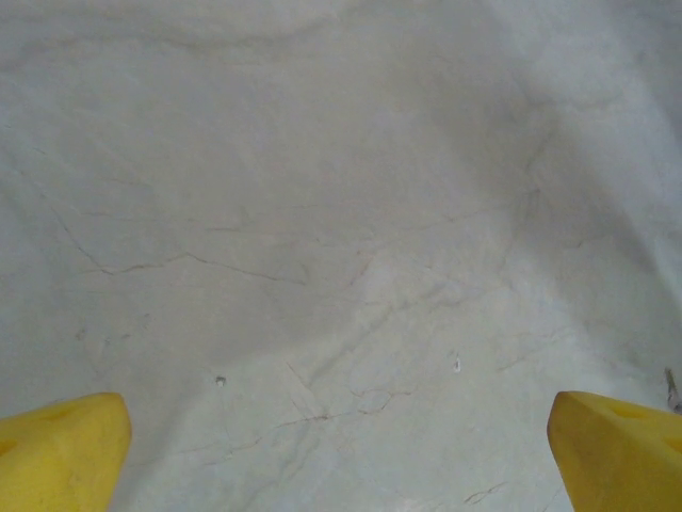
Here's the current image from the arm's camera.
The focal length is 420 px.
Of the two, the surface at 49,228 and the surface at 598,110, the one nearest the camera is the surface at 49,228.
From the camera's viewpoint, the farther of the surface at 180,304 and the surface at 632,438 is the surface at 180,304.
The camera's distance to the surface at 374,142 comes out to 10.4 inches.
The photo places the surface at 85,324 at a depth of 6.8 inches.
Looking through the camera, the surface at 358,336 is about 8.8 inches away.
